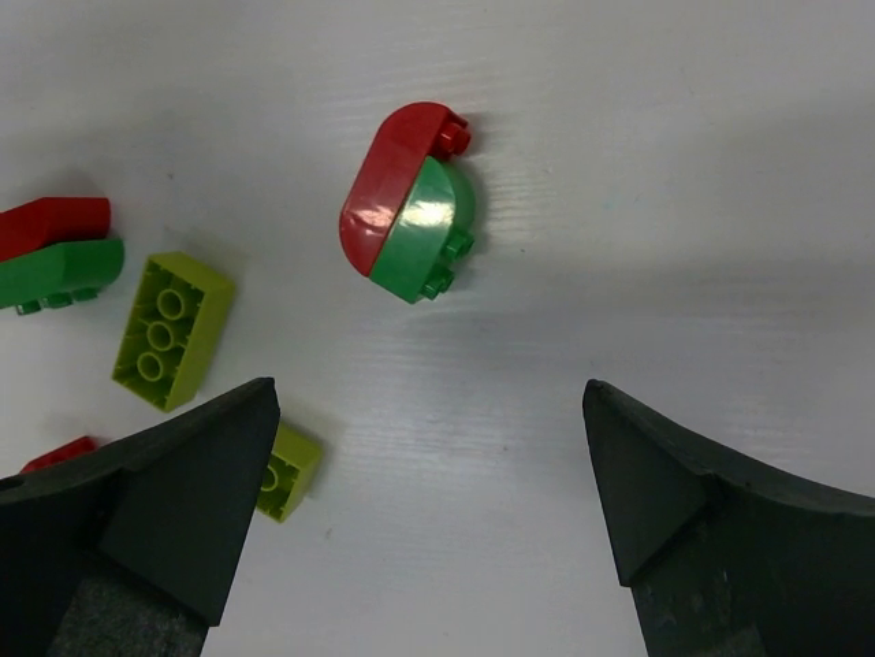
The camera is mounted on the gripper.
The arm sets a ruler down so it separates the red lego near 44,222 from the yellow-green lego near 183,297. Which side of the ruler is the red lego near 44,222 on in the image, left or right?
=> left
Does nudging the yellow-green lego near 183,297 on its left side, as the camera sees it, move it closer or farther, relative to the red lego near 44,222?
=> farther
